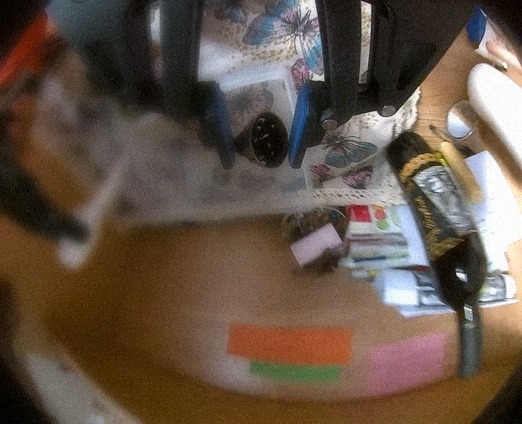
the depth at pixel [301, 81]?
Roughly 17.1 centimetres
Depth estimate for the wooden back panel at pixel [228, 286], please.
Roughly 35.4 centimetres
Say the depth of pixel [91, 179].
Roughly 33.0 centimetres
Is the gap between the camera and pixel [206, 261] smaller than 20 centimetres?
No
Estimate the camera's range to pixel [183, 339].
Roughly 30.7 centimetres
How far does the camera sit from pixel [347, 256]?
Roughly 22.4 centimetres
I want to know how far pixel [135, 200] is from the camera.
Roughly 37.8 centimetres
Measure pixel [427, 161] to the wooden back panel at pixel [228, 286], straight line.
Roughly 36.8 centimetres
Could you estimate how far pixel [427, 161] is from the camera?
Roughly 15.8 centimetres
